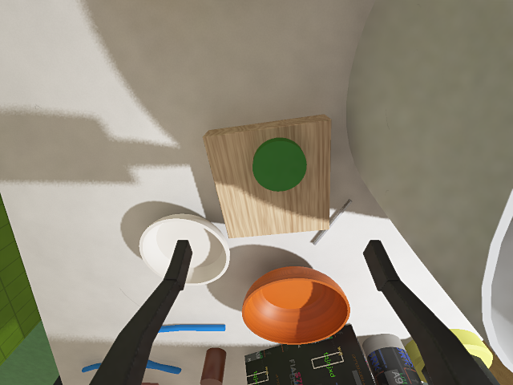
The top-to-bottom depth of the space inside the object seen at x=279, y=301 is 2.6 cm.
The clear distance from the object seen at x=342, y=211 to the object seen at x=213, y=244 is 7.5 cm.
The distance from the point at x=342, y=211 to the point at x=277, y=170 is 7.6 cm.
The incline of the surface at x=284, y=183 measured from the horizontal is 0 deg.
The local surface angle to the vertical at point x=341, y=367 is 21 deg.
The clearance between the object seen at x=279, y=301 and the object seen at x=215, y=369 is 10.7 cm.
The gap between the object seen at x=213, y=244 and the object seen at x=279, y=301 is 2.7 cm.
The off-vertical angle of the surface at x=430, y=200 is 0 deg.
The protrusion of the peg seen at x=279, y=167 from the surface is 0.8 cm.
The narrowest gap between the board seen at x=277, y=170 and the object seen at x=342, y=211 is 0.7 cm.
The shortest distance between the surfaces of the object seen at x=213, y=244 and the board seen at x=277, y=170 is 0.5 cm.
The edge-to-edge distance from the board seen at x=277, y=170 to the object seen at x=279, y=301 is 3.5 cm.
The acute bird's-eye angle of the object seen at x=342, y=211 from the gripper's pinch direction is 63 deg.
